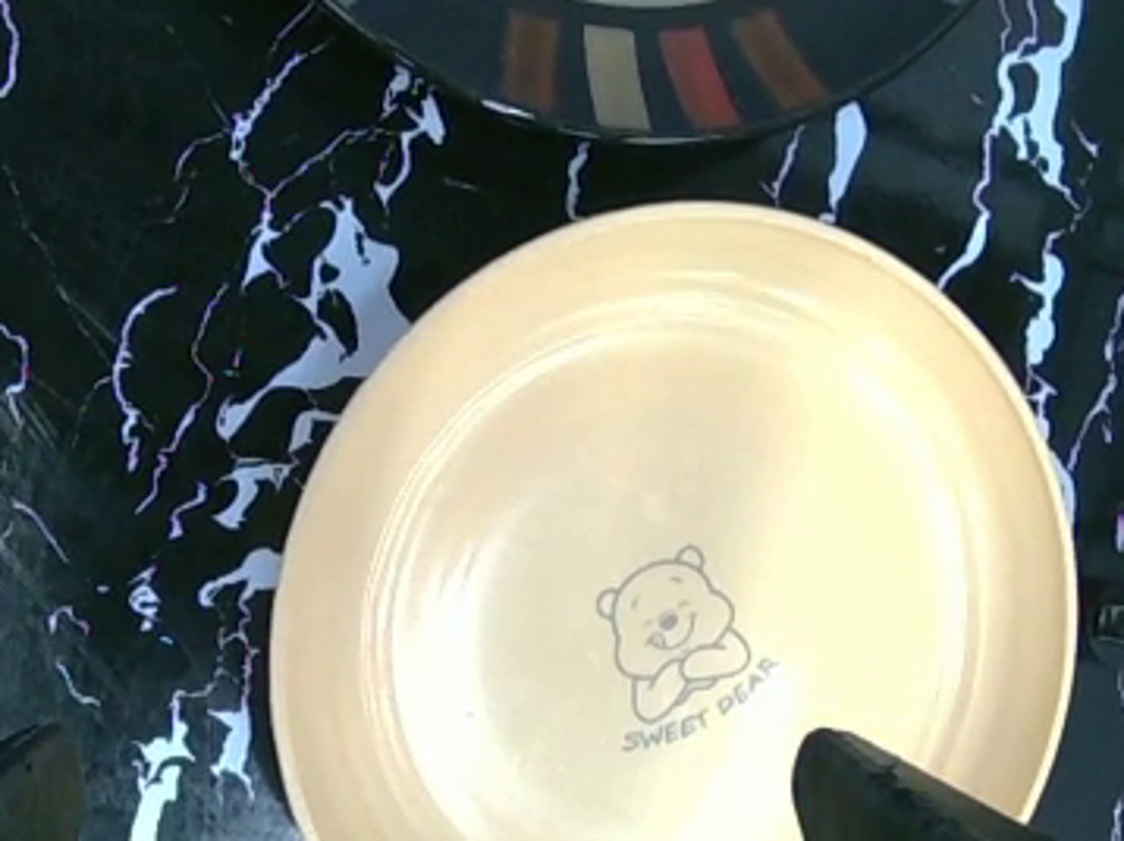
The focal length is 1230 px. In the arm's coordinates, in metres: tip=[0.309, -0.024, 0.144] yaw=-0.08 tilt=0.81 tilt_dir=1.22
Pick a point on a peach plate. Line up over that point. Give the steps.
Peach plate: at (679, 622)
Going straight down, the gripper lands at: (304, 646)
Gap right in the picture ≈ 0.094 m
Gap up in the picture ≈ 0.002 m
Picture right, in the arm's axes = (cos(yaw), sin(yaw)) = (cos(-0.08), sin(-0.08)) = (0.997, -0.080)
Picture up, in the arm's axes = (-sin(yaw), cos(yaw)) = (0.080, 0.997)
Move = gap right × picture right + gap up × picture up = 0.094 × (0.997, -0.080) + 0.002 × (0.080, 0.997) = (0.094, -0.006) m
Goal = tip + move = (0.309, -0.024) + (0.094, -0.006) = (0.403, -0.030) m
Distance to move = √(0.094² + (-0.006)²) = 0.094 m
Lined up before moving (within 0.02 m)? 0.094 ≥ 0.02, so no
